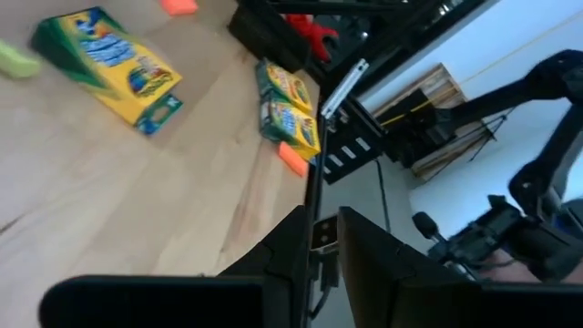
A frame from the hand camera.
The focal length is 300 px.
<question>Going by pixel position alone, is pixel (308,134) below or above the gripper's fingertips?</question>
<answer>above</answer>
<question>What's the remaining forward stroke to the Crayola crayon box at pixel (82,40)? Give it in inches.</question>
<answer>6.8 inches</answer>
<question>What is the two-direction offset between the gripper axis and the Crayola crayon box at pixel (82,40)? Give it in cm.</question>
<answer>19.2 centimeters to the left, then 7.2 centimeters up</answer>
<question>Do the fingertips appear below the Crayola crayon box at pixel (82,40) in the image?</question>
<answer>yes</answer>
